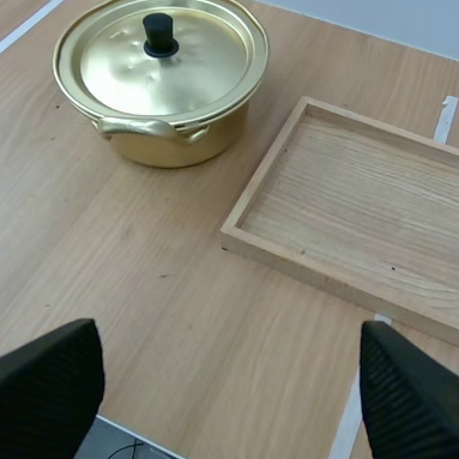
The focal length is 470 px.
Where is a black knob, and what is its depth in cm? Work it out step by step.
Position in the image: (162, 43)
Opposite edges: (159, 13), (161, 56)
Size in pixels = √((161 - 159)² + (56 - 13)²) = 43 px
Real size ≈ 3.1 cm
Depth = focal length · real size / size in pixels = 470 · 3.1 / 43 = 33.9 cm
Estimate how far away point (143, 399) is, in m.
0.297
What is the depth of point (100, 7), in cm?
39.7
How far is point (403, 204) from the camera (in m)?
0.380
